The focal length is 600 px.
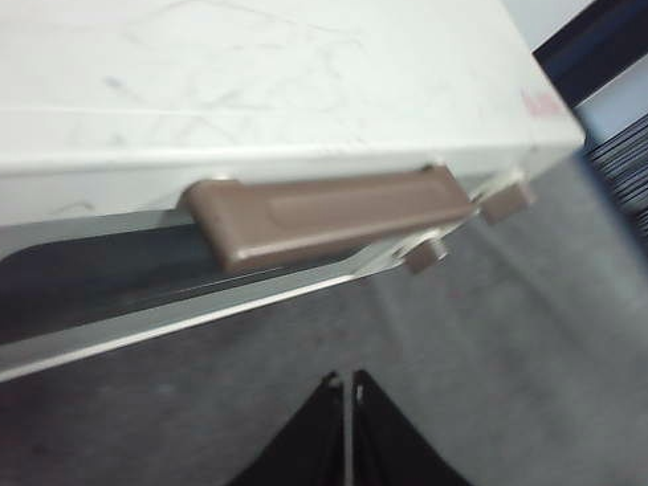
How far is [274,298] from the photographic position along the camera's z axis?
0.39 m

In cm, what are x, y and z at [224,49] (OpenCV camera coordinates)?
(-3.0, -6.0, 18.7)

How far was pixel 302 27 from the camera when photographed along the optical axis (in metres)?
0.22

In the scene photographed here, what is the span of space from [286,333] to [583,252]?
1.730 ft

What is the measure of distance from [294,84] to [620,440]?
58.1 centimetres

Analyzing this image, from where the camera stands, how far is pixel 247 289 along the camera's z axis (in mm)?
336

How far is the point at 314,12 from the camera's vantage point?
23.1 centimetres

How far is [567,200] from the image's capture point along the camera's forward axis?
33.39 inches

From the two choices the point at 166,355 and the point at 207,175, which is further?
the point at 166,355

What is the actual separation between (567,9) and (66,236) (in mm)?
1542

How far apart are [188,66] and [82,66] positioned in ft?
0.10

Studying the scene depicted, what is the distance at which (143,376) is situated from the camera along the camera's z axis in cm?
34.3

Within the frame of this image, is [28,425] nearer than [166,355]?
Yes

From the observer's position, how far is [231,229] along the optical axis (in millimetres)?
172

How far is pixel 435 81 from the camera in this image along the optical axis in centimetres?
26.8

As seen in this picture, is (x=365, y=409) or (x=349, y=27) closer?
(x=365, y=409)

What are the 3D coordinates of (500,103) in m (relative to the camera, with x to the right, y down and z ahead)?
(0.089, -0.070, 0.302)
